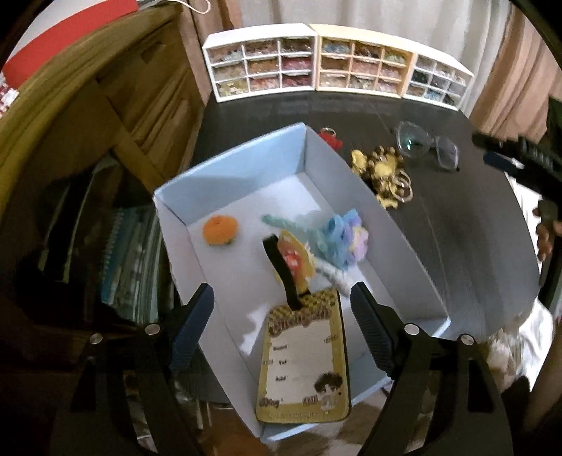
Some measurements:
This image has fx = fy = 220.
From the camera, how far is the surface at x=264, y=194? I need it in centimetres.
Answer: 23.3cm
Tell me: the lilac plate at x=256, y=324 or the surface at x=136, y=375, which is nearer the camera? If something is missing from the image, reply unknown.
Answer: unknown
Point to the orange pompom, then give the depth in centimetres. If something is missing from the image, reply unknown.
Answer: x=220, y=230, 19.8cm
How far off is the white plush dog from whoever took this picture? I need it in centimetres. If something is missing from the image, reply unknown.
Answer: unknown
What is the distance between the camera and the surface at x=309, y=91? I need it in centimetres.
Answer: 32.6cm
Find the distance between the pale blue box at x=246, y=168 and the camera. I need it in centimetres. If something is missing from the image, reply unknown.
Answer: 19.9cm
